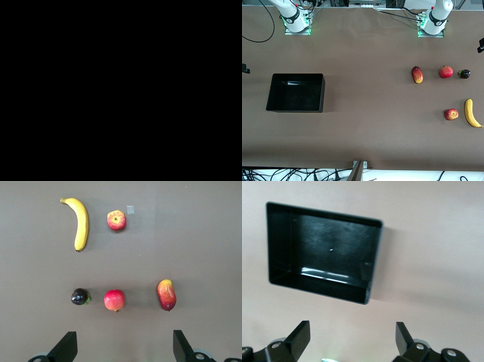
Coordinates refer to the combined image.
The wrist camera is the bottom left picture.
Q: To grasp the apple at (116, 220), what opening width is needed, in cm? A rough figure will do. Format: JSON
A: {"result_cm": 6}
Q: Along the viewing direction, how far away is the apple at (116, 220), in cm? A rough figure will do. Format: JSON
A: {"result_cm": 55}
